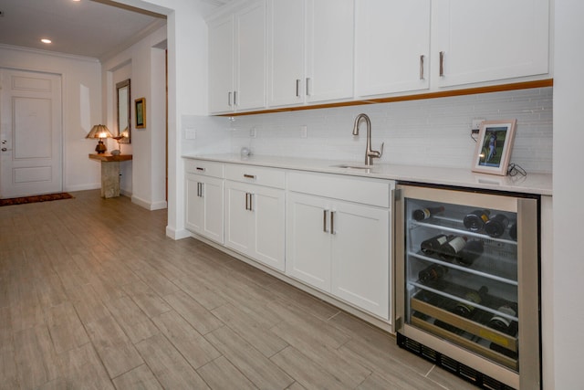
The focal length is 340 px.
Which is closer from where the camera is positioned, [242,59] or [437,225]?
[437,225]

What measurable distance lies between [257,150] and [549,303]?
9.78ft

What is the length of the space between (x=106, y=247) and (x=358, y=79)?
118 inches

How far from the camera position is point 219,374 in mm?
1649

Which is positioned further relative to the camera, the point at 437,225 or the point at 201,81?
the point at 201,81

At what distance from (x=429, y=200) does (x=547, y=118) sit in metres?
0.81

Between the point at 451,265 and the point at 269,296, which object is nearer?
the point at 451,265

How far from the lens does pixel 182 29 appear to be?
366 centimetres

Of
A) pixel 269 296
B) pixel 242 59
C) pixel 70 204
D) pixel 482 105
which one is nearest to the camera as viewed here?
pixel 482 105

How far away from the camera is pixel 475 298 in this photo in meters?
1.63

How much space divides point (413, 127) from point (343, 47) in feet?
2.45

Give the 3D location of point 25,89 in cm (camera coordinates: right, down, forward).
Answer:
(-505, -198, 645)

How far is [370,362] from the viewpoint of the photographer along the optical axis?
1.74 meters

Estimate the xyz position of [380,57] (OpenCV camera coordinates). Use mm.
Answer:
(564, -873, 2162)

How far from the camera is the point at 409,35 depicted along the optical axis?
201 cm

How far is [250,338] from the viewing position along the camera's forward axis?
194 cm

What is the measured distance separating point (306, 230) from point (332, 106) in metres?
1.08

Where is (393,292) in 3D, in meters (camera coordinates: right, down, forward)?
(0.56, 0.54, 1.88)

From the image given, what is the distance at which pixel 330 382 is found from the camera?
5.22 ft

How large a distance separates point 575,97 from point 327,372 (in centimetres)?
151

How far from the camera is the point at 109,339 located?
6.31 feet

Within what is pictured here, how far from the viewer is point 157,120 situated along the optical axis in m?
5.41

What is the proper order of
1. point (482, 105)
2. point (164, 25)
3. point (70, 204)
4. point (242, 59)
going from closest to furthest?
point (482, 105), point (242, 59), point (164, 25), point (70, 204)
